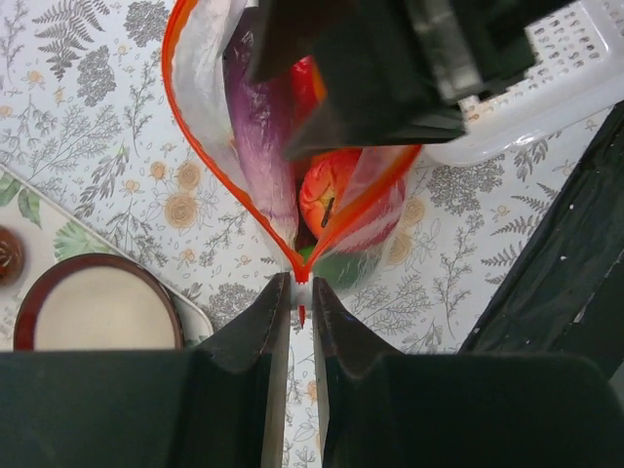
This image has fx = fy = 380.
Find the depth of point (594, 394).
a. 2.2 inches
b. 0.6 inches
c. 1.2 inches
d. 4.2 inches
c.

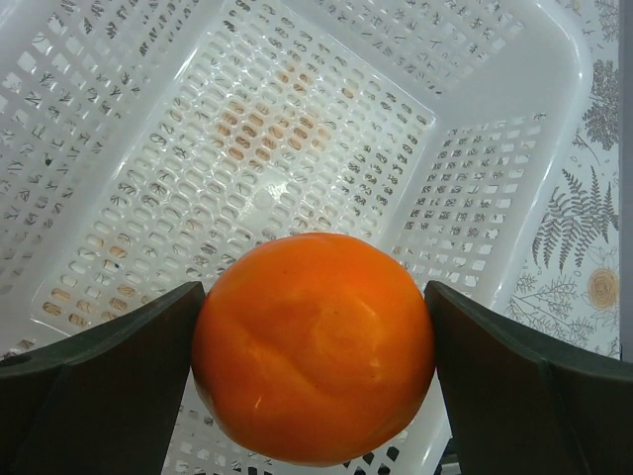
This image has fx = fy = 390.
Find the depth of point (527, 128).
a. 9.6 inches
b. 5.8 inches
a.

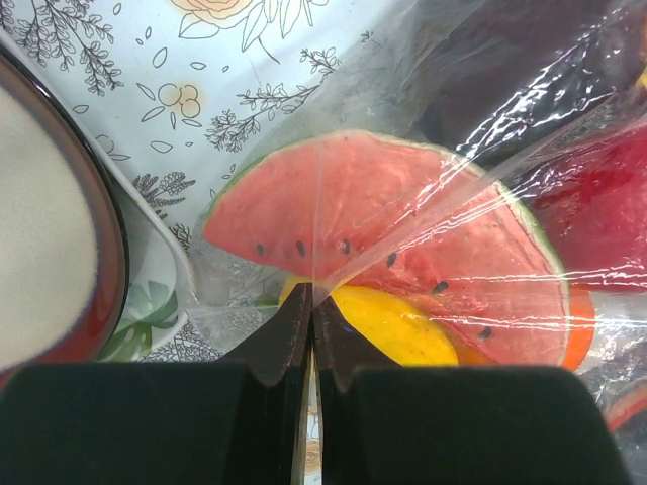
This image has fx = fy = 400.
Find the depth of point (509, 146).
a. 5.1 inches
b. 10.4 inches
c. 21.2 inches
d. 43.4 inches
a.

